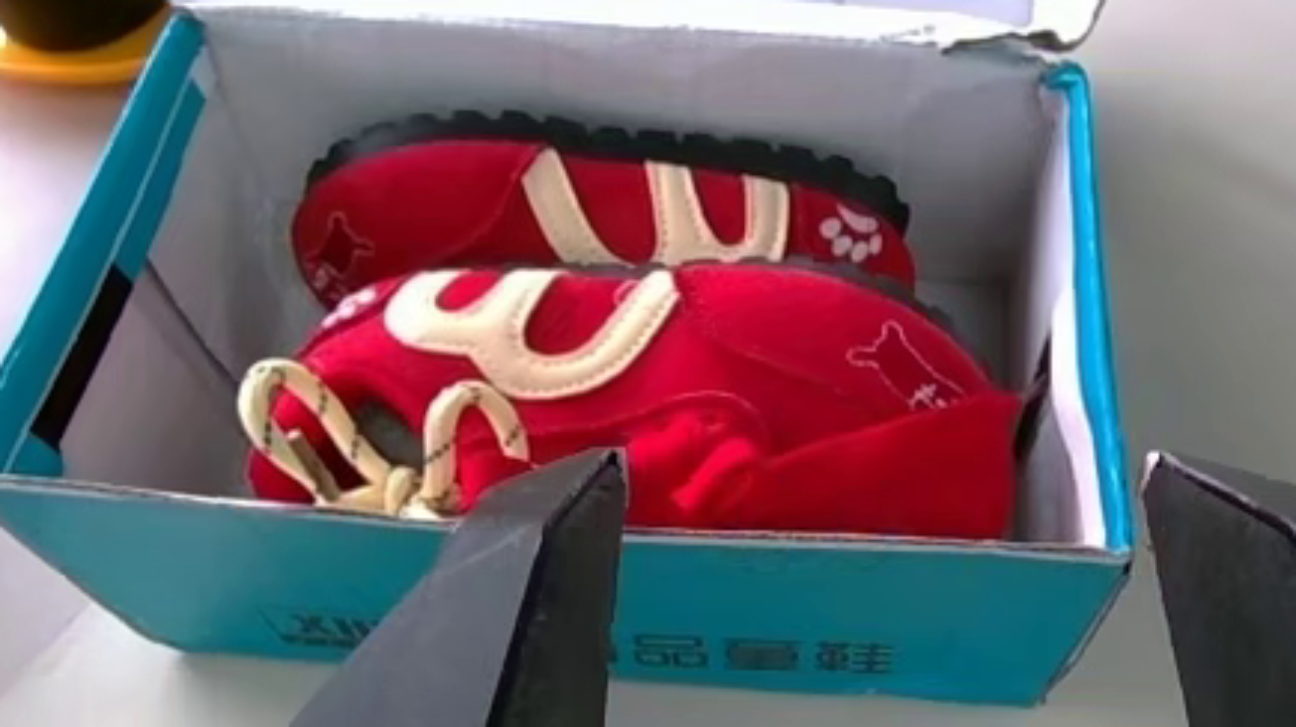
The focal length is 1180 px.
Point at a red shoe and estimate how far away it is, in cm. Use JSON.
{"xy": [469, 192], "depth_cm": 26.7}
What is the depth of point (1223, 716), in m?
0.088
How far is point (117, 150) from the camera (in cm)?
23.7
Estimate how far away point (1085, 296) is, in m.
0.223
